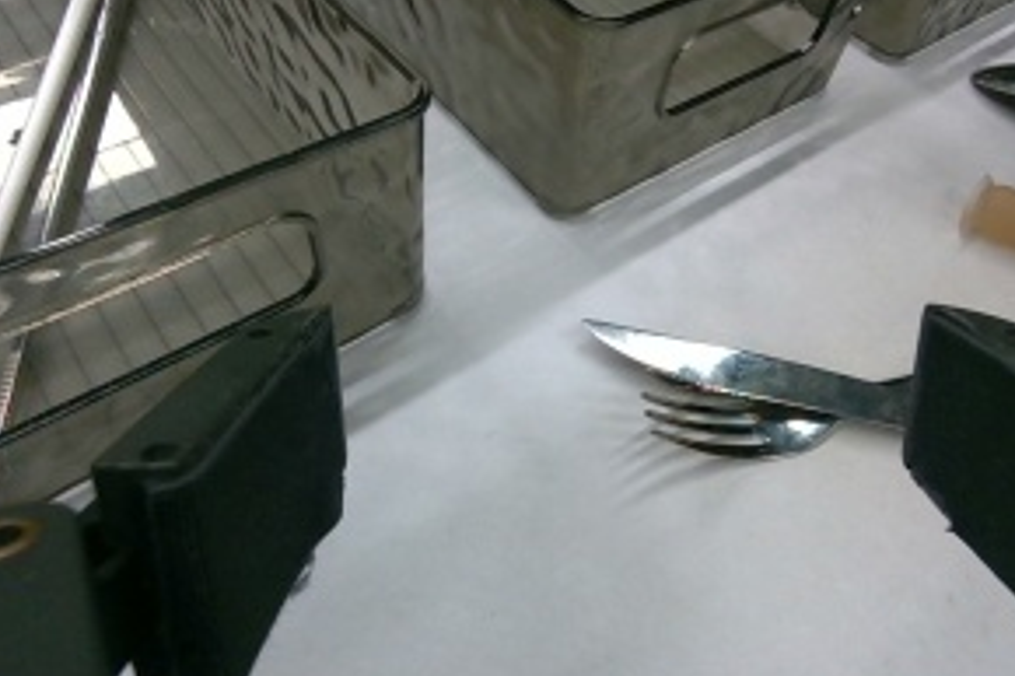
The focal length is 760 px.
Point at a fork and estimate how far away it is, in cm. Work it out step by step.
Position in the image: (729, 425)
Edge pixels: (646, 412), (821, 444)
Size in pixels = sqrt((821 - 646)**2 + (444 - 412)**2) = 178 px
Real size ~ 5.1 cm
Distance from the camera = focal length * real size / size in pixels = 760 * 5.1 / 178 = 21.8 cm
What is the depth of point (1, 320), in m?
0.136
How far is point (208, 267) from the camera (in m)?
0.225
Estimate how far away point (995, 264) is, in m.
0.270
